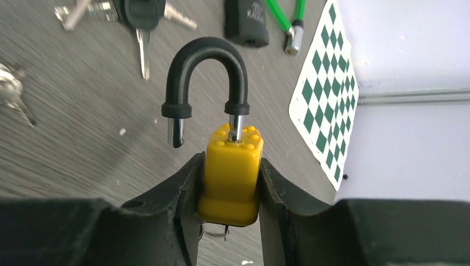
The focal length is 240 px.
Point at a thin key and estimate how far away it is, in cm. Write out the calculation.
Pixel: (142, 33)
Endpoints: (142, 29), (149, 77)
Size in pixels = sqrt((149 - 142)^2 + (77 - 29)^2) = 49 px
Real size: about 3.6 cm
Distance = focal length * real size / size in pixels = 240 * 3.6 / 49 = 17.6 cm
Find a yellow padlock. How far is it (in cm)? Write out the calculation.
Pixel: (229, 200)
Endpoints: (225, 224), (237, 141)
Size in pixels = sqrt((237 - 225)^2 + (224 - 141)^2) = 84 px
Real size: about 3.7 cm
Distance = focal length * real size / size in pixels = 240 * 3.7 / 84 = 10.6 cm
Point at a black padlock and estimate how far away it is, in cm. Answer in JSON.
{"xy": [245, 14], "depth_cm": 24.8}
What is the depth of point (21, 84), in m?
0.132
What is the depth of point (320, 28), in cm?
46.6
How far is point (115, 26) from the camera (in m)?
0.171
